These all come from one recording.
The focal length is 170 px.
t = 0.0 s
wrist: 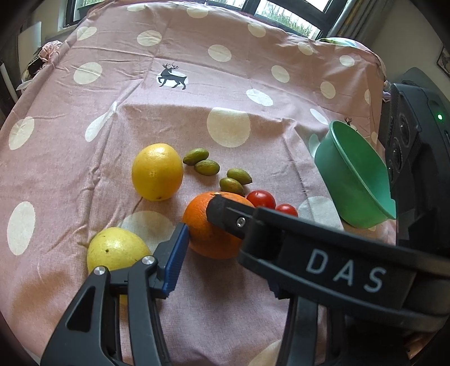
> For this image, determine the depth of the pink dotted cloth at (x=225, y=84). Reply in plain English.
Looks like 34.3 cm.
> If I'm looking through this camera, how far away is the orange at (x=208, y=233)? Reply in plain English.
11.3 cm.
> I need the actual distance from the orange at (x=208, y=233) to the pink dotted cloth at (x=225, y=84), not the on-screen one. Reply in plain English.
Estimated: 34.7 cm.
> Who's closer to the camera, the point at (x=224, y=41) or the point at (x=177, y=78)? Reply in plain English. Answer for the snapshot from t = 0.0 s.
The point at (x=177, y=78) is the nearer one.
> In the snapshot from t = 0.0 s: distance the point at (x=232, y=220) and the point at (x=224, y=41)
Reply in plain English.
Approximately 51.4 cm.
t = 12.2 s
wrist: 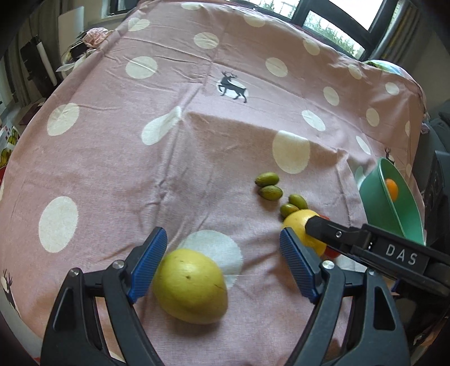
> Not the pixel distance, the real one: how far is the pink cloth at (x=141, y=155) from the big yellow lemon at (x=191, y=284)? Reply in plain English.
Straight line: 15.9 cm.
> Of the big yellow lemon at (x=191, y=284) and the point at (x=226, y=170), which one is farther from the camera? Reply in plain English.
The point at (x=226, y=170) is further away.
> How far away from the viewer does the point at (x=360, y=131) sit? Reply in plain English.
40.9 cm.
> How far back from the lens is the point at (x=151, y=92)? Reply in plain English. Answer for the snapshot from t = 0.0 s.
About 24.8 cm.
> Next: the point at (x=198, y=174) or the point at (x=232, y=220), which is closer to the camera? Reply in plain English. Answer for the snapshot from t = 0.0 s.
The closer one is the point at (x=232, y=220).
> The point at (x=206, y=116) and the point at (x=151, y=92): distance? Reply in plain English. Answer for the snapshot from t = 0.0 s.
approx 12.0 cm
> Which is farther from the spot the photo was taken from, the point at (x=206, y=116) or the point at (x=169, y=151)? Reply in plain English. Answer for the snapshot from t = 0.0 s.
It's the point at (x=206, y=116).
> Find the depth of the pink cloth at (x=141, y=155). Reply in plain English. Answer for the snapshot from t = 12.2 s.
19.0 cm.
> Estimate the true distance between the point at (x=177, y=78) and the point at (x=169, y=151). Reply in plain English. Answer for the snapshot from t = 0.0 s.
Best guess: 24.5 cm.
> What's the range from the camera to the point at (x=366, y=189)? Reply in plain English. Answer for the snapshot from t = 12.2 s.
I'd say 21.7 cm.
